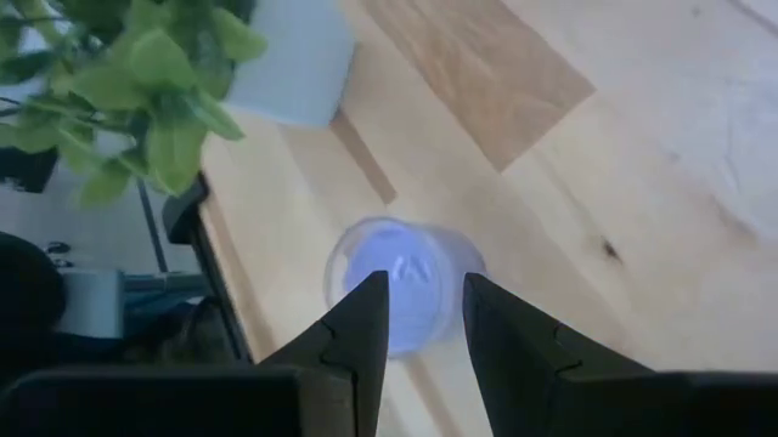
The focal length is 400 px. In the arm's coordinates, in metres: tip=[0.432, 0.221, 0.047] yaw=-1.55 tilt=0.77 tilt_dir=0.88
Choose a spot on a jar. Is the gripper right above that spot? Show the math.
Jar: at (401, 273)
Where the gripper would land: (506, 281)
Error right in the image ≈ -0.023 m
Error up in the image ≈ 0.003 m
Image right, in the arm's axes = (cos(yaw), sin(yaw)) = (cos(-1.55), sin(-1.55)) = (0.021, -1.000)
Image up, in the arm's axes = (-sin(yaw), cos(yaw)) = (1.000, 0.021)
Move = error right × image right + error up × image up = -0.023 × (0.021, -1.000) + 0.003 × (1.000, 0.021) = (0.003, 0.023) m
New position = tip + move = (0.432, 0.221) + (0.003, 0.023) = (0.435, 0.244) m
Length of the move = √(0.003² + 0.023²) = 0.023 m
Lined up (within 0.02 m)? 0.023 ≥ 0.02, so no
